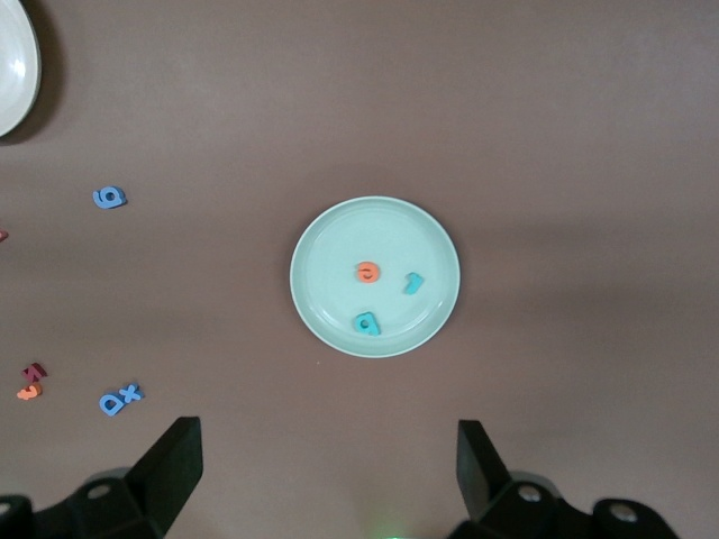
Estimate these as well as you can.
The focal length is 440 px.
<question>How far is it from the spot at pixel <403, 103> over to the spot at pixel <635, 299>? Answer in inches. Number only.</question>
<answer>14.3</answer>
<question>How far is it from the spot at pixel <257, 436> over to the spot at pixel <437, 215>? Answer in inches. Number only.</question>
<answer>15.5</answer>
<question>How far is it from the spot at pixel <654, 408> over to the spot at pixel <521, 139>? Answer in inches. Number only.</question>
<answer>15.6</answer>
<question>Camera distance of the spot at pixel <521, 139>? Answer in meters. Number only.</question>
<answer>0.481</answer>
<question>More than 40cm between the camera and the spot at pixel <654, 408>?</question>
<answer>Yes.</answer>
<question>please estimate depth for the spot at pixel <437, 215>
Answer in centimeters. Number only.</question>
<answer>51.0</answer>
